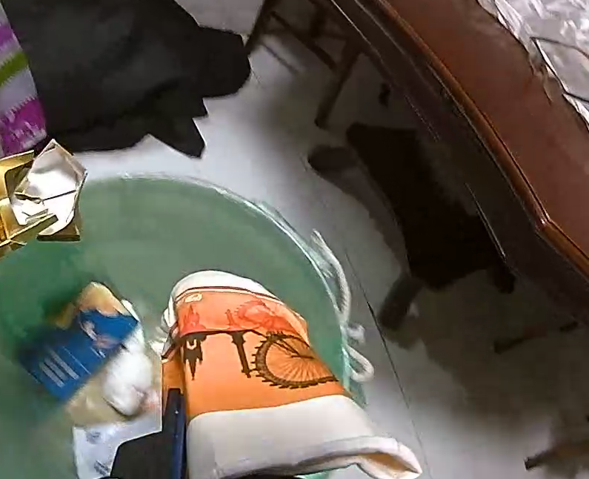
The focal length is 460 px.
Farther one, the spot at pixel (255,332) or the spot at pixel (126,405)?
The spot at pixel (126,405) is deeper.
Who's farther from the camera here, the blue packet or the spot at pixel (577,372)?
I think the spot at pixel (577,372).
Identify whichever of the spot at pixel (41,274) and the crushed orange-and-white paper cup located at (255,373) lies farther from the camera.
The spot at pixel (41,274) sits farther back.
Which has the larger distance to the camera, the basin located at (128,218) or the spot at pixel (184,13)?
The spot at pixel (184,13) is the farther one.
